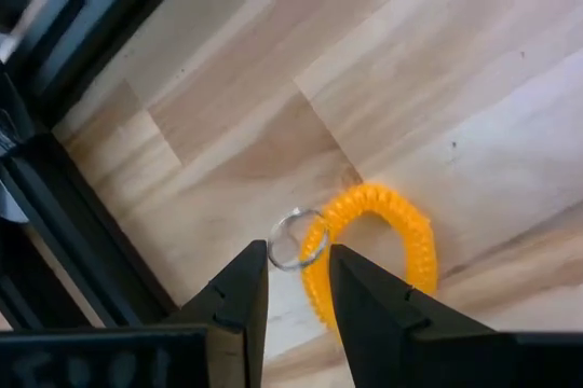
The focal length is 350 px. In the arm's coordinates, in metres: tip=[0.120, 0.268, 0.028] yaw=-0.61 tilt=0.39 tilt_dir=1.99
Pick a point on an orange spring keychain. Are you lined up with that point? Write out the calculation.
Orange spring keychain: at (381, 253)
Going straight down, the gripper lands at: (316, 242)
Error right in the picture ≈ 0.023 m
Error up in the picture ≈ -0.005 m
Picture right, in the arm's axes = (cos(yaw), sin(yaw)) = (cos(-0.61), sin(-0.61)) = (0.820, -0.573)
Picture up, in the arm's axes = (-sin(yaw), cos(yaw)) = (0.573, 0.820)
Move = error right × picture right + error up × picture up = 0.023 × (0.820, -0.573) + (-0.005) × (0.573, 0.820) = (0.016, -0.017) m
Goal = tip + move = (0.120, 0.268) + (0.016, -0.017) = (0.136, 0.251) m
Distance to move = √(0.016² + (-0.017)²) = 0.023 m
Lined up (within 0.02 m)? 0.023 ≥ 0.02, so no
